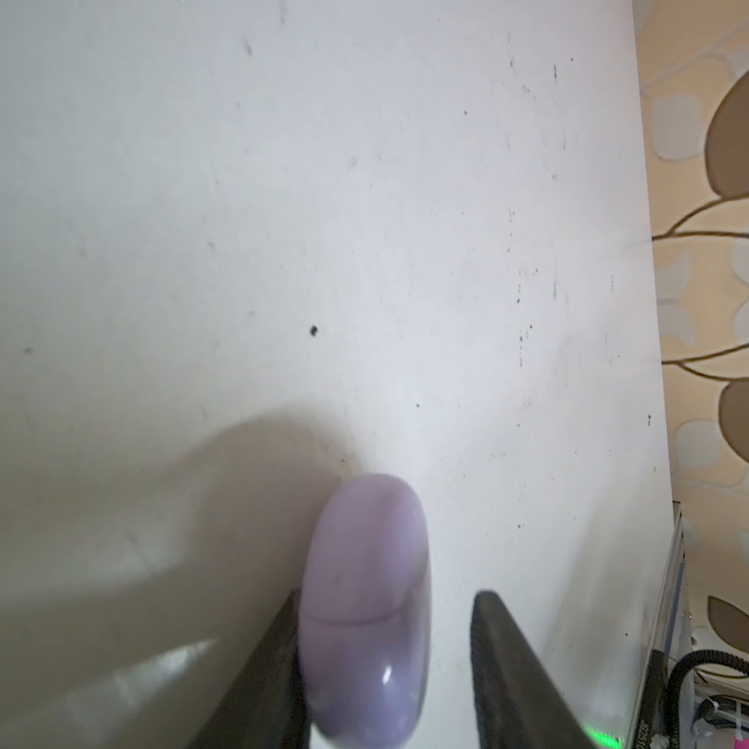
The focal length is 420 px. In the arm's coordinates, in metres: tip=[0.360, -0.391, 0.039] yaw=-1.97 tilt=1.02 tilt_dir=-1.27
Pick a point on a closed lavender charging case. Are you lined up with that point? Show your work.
Closed lavender charging case: at (362, 608)
Where the gripper would land if lowered vertically: (343, 594)
Gap right in the picture ≈ -0.021 m (measured in the arm's xy plane; from this camera angle, the point appears right of the landing spot)
Gap up in the picture ≈ 0.009 m (measured in the arm's xy plane; from this camera angle, the point appears below the landing spot)
Picture right, in the arm's axes = (cos(yaw), sin(yaw)) = (cos(-1.97), sin(-1.97)) = (-0.389, -0.921)
Picture up, in the arm's axes = (-sin(yaw), cos(yaw)) = (0.921, -0.389)
Move = gap right * picture right + gap up * picture up = -0.021 * (-0.389, -0.921) + 0.009 * (0.921, -0.389) = (0.016, 0.016) m
Target = tip + move = (0.360, -0.391) + (0.016, 0.016) = (0.376, -0.375) m
Distance to move = sqrt(0.016^2 + 0.016^2) = 0.023 m
Lined up (within 0.02 m)? 0.023 >= 0.02, so no
